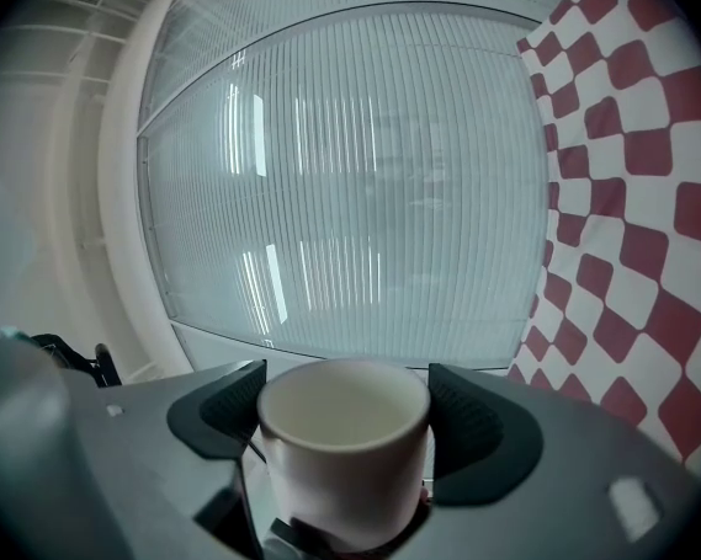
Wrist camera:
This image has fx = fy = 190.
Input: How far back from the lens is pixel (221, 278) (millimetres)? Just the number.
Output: 649
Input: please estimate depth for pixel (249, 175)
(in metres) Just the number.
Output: 0.482
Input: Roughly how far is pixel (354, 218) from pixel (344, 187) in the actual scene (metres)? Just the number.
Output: 0.082
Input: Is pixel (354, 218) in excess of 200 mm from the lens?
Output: Yes.
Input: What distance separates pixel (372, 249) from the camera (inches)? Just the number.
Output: 18.7
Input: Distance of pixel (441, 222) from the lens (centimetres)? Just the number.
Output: 41.0
